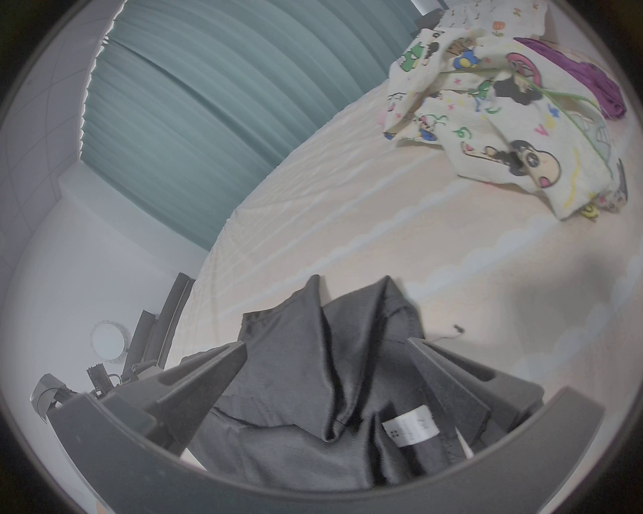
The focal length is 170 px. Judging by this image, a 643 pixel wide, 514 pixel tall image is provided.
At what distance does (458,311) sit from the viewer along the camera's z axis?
9.0cm

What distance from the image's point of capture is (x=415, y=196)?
161 millimetres

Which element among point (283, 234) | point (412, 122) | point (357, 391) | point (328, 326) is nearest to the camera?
point (357, 391)

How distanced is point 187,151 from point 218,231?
1063mm

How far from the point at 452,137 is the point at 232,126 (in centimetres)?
157.1

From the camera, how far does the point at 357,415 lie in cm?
8.7

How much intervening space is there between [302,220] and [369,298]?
21.9 cm

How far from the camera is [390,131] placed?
205 millimetres

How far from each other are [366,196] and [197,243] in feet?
9.02

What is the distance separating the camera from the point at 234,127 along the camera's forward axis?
1087mm

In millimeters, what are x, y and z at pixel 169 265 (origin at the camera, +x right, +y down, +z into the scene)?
(-2002, 100, 1845)

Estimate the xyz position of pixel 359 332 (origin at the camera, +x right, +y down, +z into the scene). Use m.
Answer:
(0.028, 0.054, 0.117)

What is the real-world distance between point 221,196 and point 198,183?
0.937 feet

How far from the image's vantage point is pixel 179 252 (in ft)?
6.57

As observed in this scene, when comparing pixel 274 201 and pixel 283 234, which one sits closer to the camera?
pixel 283 234

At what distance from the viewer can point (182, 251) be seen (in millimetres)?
2048

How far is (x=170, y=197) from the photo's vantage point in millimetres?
1547

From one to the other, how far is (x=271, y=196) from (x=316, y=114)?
37.26 inches

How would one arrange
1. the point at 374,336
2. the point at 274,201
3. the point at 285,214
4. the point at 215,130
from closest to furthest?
the point at 374,336
the point at 285,214
the point at 274,201
the point at 215,130

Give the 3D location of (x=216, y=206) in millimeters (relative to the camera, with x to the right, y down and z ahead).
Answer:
(-1164, -574, 1724)

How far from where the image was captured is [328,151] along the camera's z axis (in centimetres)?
45.4

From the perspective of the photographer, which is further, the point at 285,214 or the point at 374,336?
the point at 285,214
